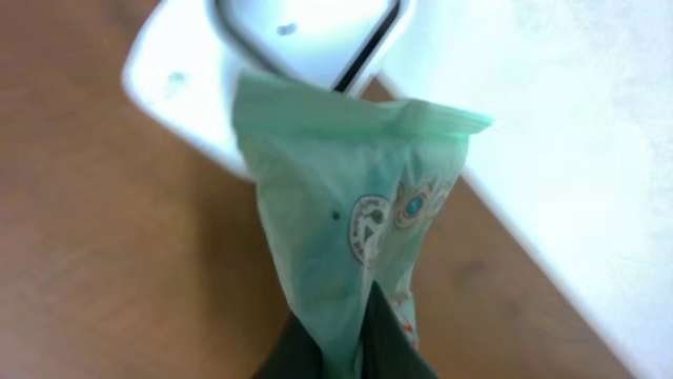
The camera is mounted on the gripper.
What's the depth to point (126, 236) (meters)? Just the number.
0.165

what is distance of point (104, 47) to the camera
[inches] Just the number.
6.7

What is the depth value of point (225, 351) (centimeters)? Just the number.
18.3

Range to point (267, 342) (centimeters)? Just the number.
19.7

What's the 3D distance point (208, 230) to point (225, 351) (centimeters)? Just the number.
6.6

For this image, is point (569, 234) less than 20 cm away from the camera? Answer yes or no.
no

